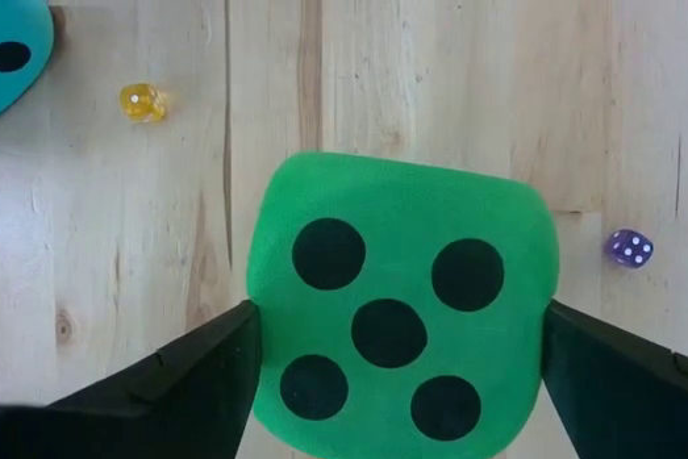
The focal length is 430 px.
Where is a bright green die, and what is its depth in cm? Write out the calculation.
Position in the image: (399, 309)
Edges: (250, 296), (540, 340)
Span in pixels = √((540 - 250)² + (340 - 296)²) = 293 px
Physical span ≈ 6.9 cm
Distance from the camera = focal length × physical span / span in pixels = 430 × 6.9 / 293 = 10.1 cm
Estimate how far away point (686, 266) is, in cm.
19.7
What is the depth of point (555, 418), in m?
0.201
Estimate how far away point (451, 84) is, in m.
0.197
